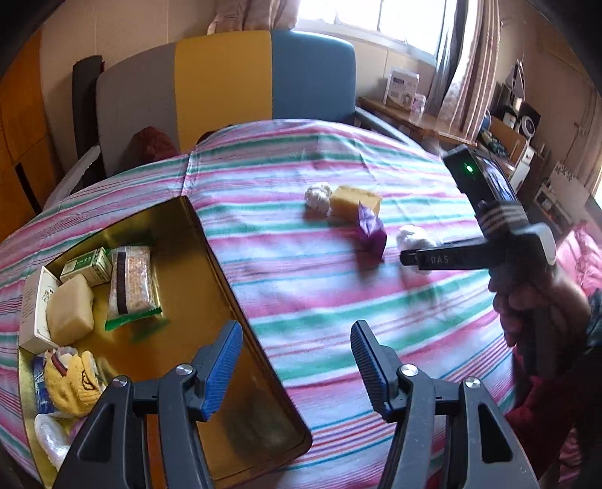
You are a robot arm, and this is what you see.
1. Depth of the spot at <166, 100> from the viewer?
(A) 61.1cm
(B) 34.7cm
(A) 61.1cm
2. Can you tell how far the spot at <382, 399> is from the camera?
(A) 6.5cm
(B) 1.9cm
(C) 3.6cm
(A) 6.5cm
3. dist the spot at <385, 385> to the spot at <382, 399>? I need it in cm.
0.5cm
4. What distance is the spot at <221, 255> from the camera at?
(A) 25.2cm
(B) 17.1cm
(A) 25.2cm
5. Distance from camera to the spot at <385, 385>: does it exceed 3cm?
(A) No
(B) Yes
(B) Yes
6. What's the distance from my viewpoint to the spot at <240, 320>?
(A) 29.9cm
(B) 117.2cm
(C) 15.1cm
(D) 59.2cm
(C) 15.1cm
